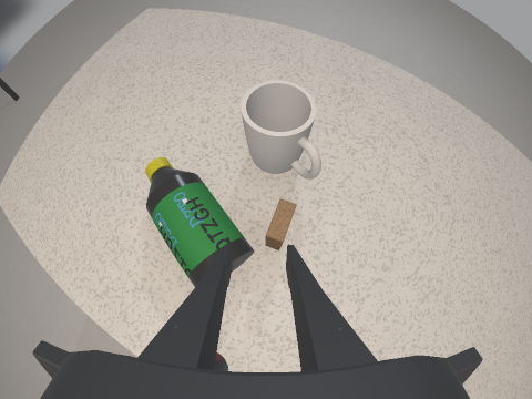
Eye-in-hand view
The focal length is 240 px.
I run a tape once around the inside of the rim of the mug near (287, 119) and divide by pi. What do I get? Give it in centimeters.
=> 6 cm
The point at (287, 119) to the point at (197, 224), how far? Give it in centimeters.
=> 16 cm
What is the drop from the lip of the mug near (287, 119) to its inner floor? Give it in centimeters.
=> 8 cm
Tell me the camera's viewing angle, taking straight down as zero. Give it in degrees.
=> 19 deg
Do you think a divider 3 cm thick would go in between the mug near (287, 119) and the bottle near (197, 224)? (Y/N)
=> Y
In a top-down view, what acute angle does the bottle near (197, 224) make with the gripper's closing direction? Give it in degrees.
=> 52 deg
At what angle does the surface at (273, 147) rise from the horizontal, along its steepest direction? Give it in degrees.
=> 89 deg
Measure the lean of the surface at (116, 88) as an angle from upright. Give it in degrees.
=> 90 deg
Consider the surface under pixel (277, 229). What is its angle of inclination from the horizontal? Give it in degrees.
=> 0 deg
